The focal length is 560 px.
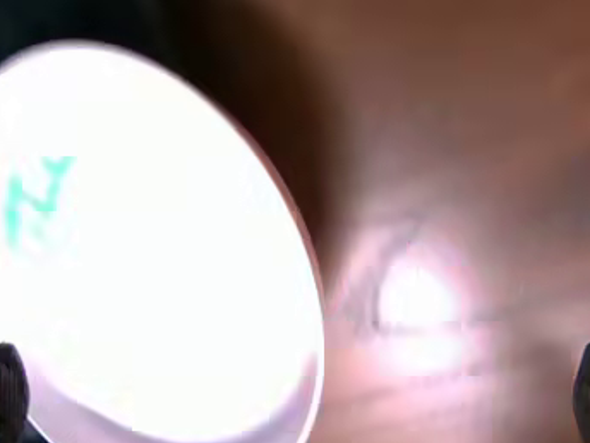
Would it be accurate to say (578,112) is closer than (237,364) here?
Yes

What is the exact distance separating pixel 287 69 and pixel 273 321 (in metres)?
0.10

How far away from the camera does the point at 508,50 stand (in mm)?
187

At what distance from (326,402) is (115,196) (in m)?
0.13

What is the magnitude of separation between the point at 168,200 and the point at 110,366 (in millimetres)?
90

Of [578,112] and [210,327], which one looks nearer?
[578,112]

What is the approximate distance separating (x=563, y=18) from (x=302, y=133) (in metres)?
0.10

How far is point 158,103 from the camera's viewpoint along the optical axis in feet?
0.68

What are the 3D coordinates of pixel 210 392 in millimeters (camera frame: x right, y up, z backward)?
(-37, -74, -246)

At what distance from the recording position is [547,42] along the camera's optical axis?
7.22 inches

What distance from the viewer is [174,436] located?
0.827 feet

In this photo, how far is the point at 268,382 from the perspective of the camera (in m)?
0.23

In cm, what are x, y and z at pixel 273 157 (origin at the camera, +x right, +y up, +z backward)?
(-0.9, 2.6, -22.1)

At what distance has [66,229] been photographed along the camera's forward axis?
245 millimetres

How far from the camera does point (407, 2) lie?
189mm

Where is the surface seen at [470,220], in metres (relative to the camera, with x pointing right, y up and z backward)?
(0.067, 0.000, -0.212)

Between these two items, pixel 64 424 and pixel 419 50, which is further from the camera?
pixel 64 424

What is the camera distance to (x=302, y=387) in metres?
0.22

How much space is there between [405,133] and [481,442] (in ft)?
0.46

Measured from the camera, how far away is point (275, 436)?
222 mm

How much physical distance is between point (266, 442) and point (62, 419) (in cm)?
10.4
